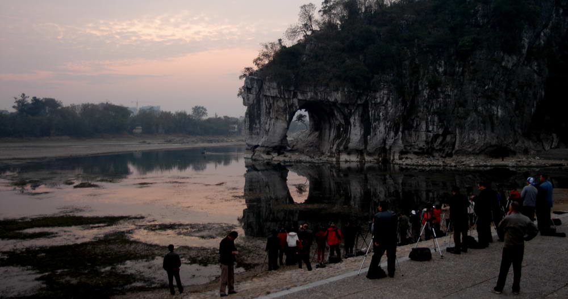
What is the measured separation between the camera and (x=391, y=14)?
227 feet

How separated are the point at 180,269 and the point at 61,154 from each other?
74.9m

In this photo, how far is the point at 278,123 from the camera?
72.1m

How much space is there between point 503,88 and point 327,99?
25393mm

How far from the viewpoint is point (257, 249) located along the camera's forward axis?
59.4 ft

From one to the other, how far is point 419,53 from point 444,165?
62.0ft

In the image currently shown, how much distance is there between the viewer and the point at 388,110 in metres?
64.8

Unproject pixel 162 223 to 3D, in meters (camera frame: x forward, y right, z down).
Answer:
(24.00, -6.99, 4.29)

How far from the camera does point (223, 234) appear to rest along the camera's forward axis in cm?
2102

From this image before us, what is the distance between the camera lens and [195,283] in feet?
46.6

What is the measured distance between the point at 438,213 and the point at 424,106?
163ft

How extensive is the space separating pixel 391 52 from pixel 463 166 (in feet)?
69.7

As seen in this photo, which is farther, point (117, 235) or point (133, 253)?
point (117, 235)

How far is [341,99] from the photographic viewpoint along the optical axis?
66.0m

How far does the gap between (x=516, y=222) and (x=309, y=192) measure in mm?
27645

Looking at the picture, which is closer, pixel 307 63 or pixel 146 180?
pixel 146 180

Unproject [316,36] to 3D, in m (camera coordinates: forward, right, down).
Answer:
(72.38, 5.58, -19.64)

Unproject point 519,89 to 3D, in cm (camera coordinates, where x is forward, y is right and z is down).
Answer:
(5781, 3268, -828)

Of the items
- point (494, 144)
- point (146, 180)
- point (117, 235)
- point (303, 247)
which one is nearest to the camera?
point (303, 247)

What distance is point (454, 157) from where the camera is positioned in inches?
2329

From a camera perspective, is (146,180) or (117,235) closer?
(117,235)

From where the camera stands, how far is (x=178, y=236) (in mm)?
20984

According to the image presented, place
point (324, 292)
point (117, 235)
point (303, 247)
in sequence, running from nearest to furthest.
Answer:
point (324, 292) < point (303, 247) < point (117, 235)
